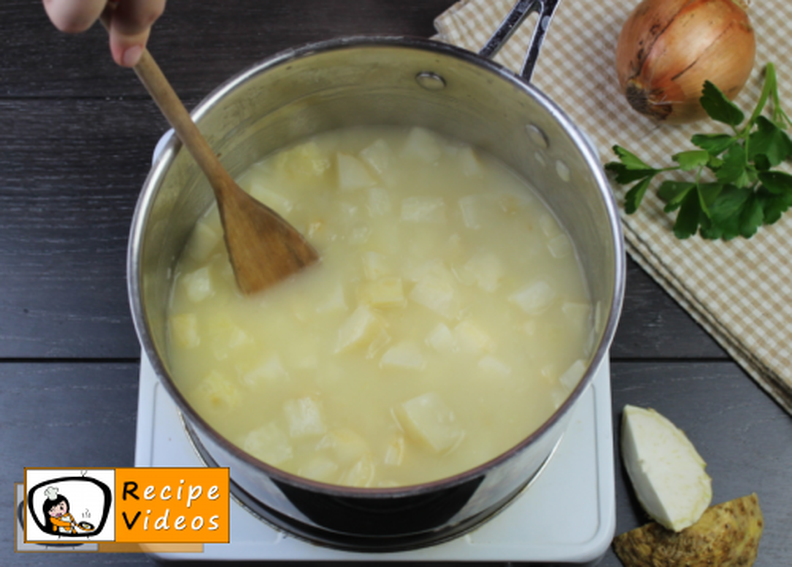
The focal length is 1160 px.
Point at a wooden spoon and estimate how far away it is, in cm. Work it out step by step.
Pixel: (239, 209)
Opposite edges: (103, 19), (284, 276)
Size in the image = √((284 - 103)² + (276 - 19)²) = 314 px
Real size ≈ 14.4 cm
Depth = focal length · real size / size in the image = 1160 · 14.4 / 314 = 53.2 cm
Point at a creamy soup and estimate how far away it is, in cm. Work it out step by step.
Pixel: (387, 314)
Opposite edges: (171, 365), (580, 270)
Size in the image = √((580 - 171)² + (365 - 270)²) = 420 px
Real size ≈ 19.7 cm
Depth = focal length · real size / size in the image = 1160 · 19.7 / 420 = 54.4 cm
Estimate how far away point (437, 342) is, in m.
0.538
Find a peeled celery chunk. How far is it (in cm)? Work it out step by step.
Pixel: (664, 469)
Opposite edges: (631, 406), (693, 523)
Size in the image = √((693 - 631)² + (523 - 406)²) = 132 px
Real size ≈ 6.4 cm
Depth = focal length · real size / size in the image = 1160 · 6.4 / 132 = 56.2 cm
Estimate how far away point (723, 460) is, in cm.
57.8
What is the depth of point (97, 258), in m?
0.603
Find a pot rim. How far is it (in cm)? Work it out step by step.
Pixel: (350, 45)
Opposite edges: (127, 273), (621, 235)
Size in the image = √((621 - 127)² + (273 - 235)²) = 495 px
Real size ≈ 20.7 cm
Depth = focal length · real size / size in the image = 1160 · 20.7 / 495 = 48.5 cm
